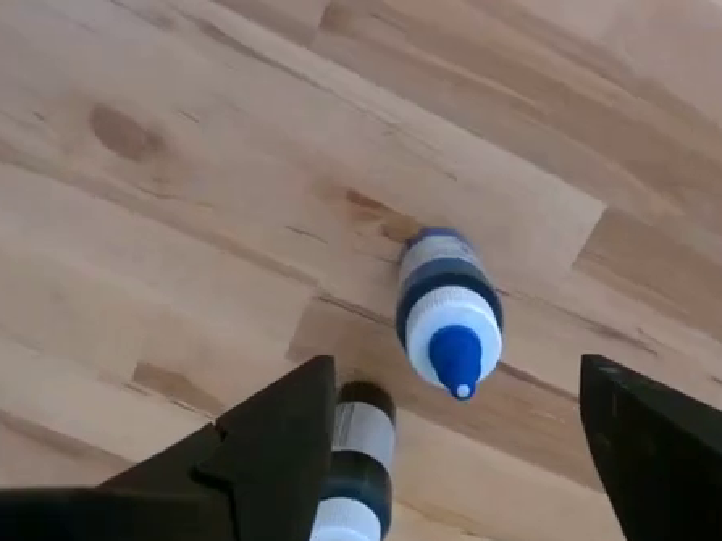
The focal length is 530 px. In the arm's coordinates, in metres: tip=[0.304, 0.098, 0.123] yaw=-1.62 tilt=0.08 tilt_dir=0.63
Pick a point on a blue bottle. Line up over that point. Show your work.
Blue bottle: pixel (449, 307)
Spot straight below the gripper: (459, 309)
Offset right in the image ≈ -0.003 m
Offset up in the image ≈ 0.000 m
Image right, in the arm's axes = (cos(yaw), sin(yaw)) = (cos(-1.62), sin(-1.62)) = (-0.049, -0.999)
Image up, in the arm's axes = (-sin(yaw), cos(yaw)) = (0.999, -0.049)
Move = offset right × image right + offset up × image up = -0.003 × (-0.049, -0.999) + 0.000 × (0.999, -0.049) = (0.000, 0.003) m
New position = tip + move = (0.304, 0.098) + (0.000, 0.003) = (0.304, 0.101) m
Length of the move = √(0.000² + 0.003²) = 0.003 m
Already lined up (within 0.02 m)? 0.003 < 0.02, so yes
